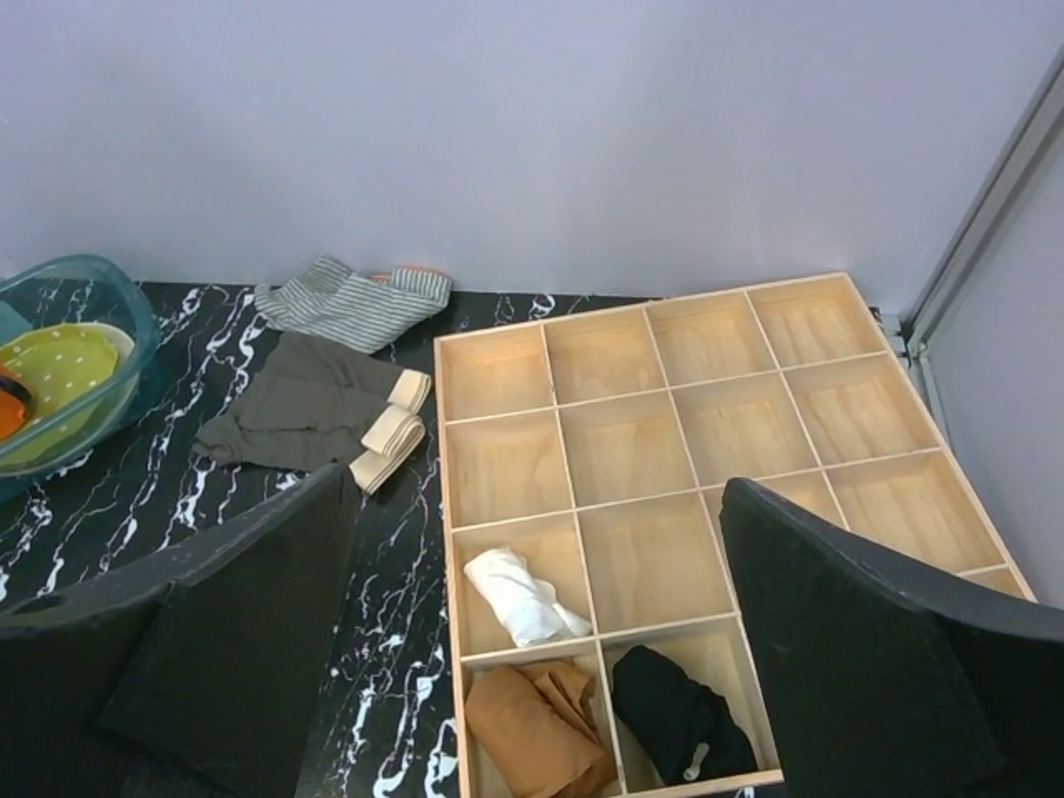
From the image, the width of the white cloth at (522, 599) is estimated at 49 mm.
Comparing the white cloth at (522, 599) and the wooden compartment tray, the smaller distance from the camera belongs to the white cloth.
